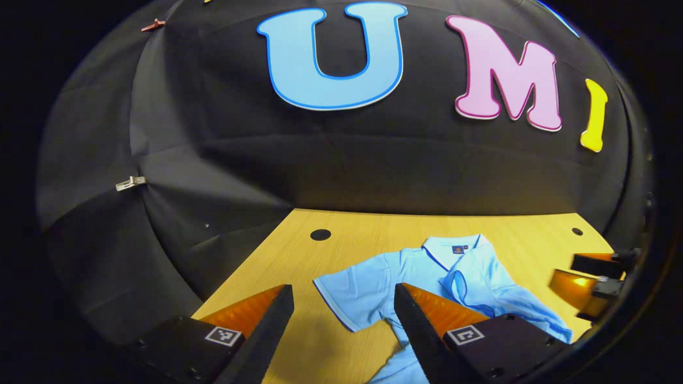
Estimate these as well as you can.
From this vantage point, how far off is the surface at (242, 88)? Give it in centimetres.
39.1 cm or so.
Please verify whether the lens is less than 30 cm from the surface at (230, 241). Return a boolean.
False
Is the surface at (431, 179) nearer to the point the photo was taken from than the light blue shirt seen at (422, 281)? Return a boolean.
False
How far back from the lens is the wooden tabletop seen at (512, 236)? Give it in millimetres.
406 mm or so.
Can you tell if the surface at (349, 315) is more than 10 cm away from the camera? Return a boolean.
True
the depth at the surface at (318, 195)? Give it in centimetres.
The depth is 58.2 cm.
